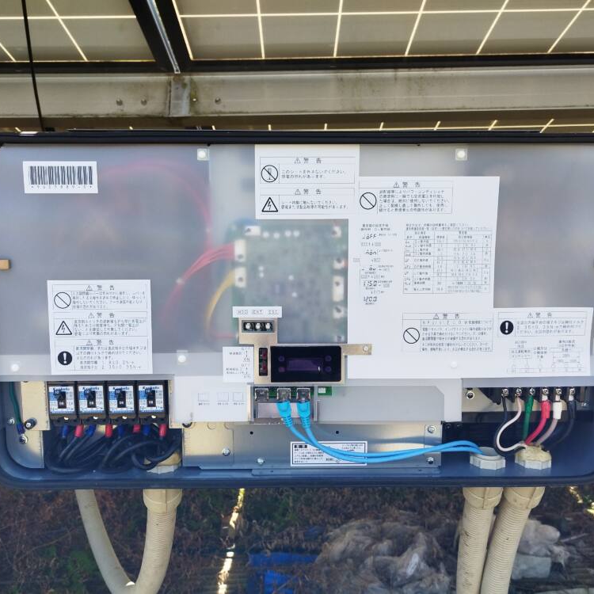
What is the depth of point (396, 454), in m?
0.709
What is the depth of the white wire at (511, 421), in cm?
73.9
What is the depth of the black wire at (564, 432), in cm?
74.4
